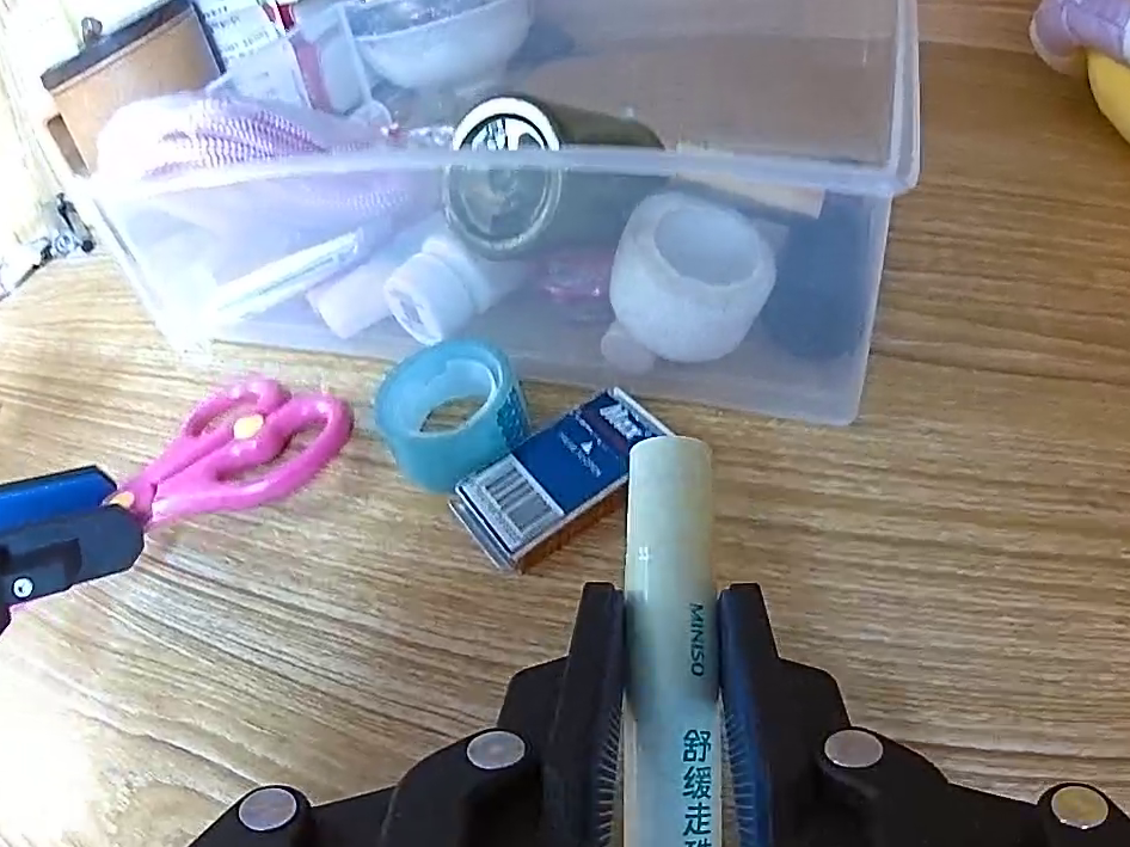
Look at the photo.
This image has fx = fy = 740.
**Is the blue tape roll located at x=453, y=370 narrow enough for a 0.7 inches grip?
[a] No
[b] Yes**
a

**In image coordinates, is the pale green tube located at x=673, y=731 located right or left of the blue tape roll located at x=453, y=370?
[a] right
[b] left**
a

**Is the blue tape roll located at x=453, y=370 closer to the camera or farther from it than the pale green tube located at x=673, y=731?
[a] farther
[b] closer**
a

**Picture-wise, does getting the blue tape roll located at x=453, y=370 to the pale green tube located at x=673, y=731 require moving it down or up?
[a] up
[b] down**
b

